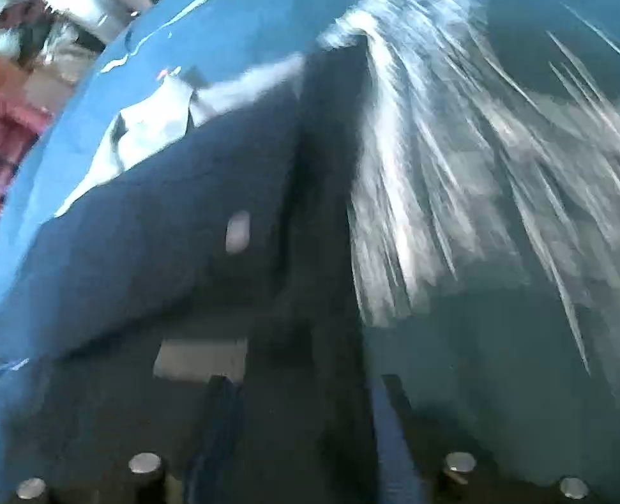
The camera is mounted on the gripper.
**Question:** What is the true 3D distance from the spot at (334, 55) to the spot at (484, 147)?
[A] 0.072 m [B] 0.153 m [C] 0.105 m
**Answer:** [B]

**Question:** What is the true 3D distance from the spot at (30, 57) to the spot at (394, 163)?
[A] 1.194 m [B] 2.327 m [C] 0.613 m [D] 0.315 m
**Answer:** [B]

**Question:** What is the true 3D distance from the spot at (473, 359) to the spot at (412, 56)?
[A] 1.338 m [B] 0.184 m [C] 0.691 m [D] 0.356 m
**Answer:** [B]

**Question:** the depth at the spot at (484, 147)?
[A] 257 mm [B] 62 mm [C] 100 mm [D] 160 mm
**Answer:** [D]

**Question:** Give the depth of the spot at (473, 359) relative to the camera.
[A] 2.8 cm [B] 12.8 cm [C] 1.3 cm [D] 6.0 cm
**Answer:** [B]

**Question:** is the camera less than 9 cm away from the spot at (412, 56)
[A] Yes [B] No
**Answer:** [B]

